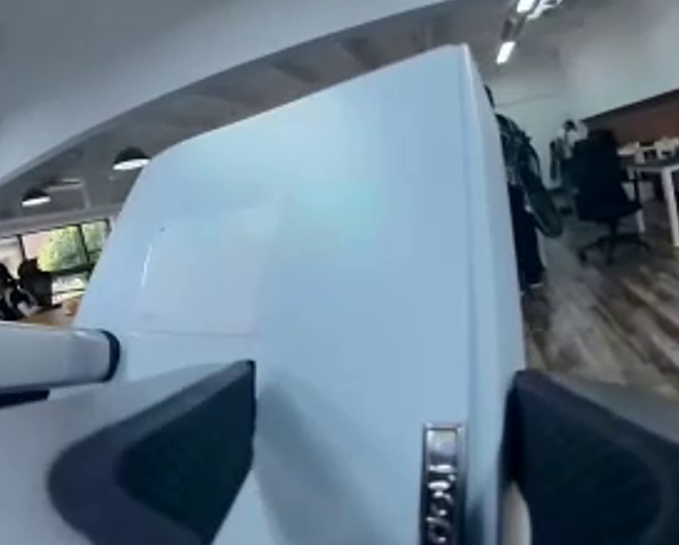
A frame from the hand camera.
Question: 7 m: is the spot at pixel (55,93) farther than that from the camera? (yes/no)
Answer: No

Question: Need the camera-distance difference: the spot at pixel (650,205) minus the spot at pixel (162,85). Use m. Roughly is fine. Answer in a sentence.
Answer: That's about 1.5 m.

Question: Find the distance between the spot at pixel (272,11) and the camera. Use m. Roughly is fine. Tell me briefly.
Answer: 2.2 m, roughly.

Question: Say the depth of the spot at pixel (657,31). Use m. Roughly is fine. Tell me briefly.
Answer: Depth: 2.9 m.

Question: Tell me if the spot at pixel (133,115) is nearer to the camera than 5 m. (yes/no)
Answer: Yes

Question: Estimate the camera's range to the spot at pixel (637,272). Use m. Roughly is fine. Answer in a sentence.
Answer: I'd say 2.5 m.

